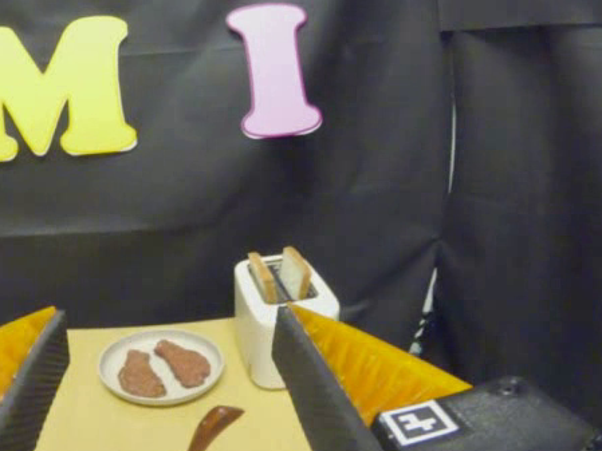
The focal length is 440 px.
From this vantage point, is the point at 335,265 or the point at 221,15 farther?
the point at 335,265

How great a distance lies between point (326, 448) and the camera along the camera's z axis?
0.329ft

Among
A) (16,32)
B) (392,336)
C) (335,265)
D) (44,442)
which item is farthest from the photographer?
(392,336)

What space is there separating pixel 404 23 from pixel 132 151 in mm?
728

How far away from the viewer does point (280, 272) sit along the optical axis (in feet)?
2.371

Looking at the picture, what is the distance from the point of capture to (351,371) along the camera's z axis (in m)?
0.117

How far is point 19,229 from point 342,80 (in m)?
0.782

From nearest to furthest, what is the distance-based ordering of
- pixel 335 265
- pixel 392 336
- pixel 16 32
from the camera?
pixel 16 32 → pixel 335 265 → pixel 392 336

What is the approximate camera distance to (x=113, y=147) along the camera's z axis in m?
0.763

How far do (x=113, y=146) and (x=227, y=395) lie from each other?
56.2cm

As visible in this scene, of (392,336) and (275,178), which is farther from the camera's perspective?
(392,336)

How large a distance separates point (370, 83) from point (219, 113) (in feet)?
1.218

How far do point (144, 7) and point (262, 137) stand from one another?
39.1 centimetres

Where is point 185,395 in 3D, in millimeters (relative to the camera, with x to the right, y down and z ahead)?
(-149, 296, 590)

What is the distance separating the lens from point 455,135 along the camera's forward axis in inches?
40.54

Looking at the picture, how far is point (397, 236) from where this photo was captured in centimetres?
108.2

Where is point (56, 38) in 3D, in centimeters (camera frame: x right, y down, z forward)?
(-45.7, -40.7, 65.7)

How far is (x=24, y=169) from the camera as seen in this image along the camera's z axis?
0.700m

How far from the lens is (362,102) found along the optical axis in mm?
951

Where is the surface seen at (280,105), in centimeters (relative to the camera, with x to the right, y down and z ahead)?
(-3.5, -28.0, 86.3)

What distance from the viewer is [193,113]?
0.804 meters

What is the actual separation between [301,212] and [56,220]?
0.518 metres

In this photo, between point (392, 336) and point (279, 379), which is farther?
point (392, 336)
